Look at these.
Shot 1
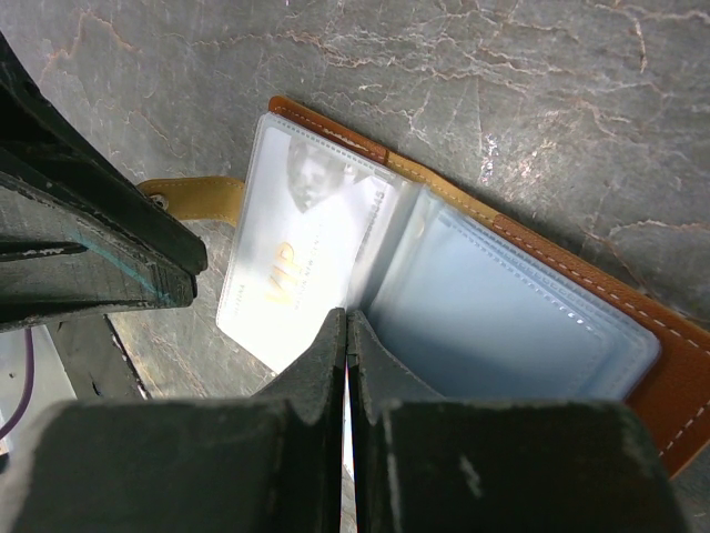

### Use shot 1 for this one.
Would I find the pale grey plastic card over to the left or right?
right

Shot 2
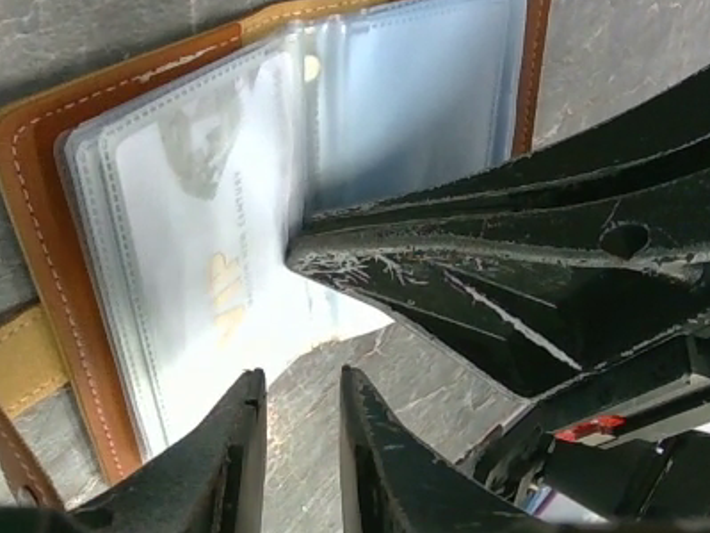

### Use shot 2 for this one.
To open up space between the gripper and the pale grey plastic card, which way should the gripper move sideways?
right

